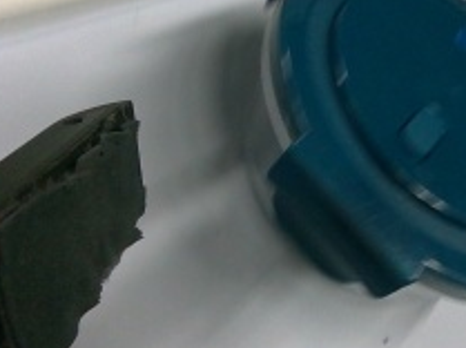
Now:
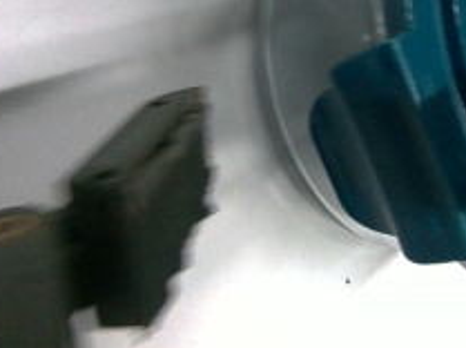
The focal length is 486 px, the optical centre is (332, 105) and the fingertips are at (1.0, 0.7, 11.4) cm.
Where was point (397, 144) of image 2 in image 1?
[328, 211]
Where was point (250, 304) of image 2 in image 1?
out of view
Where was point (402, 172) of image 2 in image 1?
[339, 230]
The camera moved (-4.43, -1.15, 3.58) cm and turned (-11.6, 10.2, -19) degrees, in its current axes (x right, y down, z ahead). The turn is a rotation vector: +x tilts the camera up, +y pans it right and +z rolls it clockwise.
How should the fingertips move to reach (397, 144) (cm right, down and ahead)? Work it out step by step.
In image 1: (328, 211)
Lens distortion: small
With the camera's turn undone = (328, 211) rotated by (11.6, -10.2, 19) degrees = (224, 92)
Shift in x = 224 − 397 = -173 px
Pixels from centre = 224 − 332 = -108 px
Depth = (focal length × move right − pixels from centre × move ahead) ÷ shift = (486 × (-4.43) − (-108) × 3.58) ÷ (-173) = (-2152.98 − (-386.64)) ÷ (-173) = -1766.34 ÷ (-173) = 10.2 cm
Right of the camera = (x − centre x) × depth ÷ focal length = (397 − 332) × 10.2 ÷ 486 = 1.4 cm
Down from the camera = (y − centre y) × depth ÷ focal length = (144 − 105) × 10.2 ÷ 486 = 0.8 cm
Offset = (right, down, depth) − fingertips = (1.4, 0.8, 10.2) − (1.0, 0.7, 11.4) = (0.4, 0.1, -1.2) cm
Between the fingers? yes
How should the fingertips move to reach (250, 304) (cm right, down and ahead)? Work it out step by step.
In image 1: out of view, so can't triangulate
Estimated depth ≈ 13.7 cm
Right of the camera = (x − centre x) × depth ÷ focal length = (250 − 332) × 13.7 ÷ 486 = -2.3 cm
Down from the camera = (y − centre y) × depth ÷ focal length = (304 − 105) × 13.7 ÷ 486 = 5.6 cm
Offset = (right, down, depth) − fingertips = (-2.3, 5.6, 13.7) − (1.0, 0.7, 11.4) = (-3.3, 4.9, 2.3) cm
Between the fingers? no
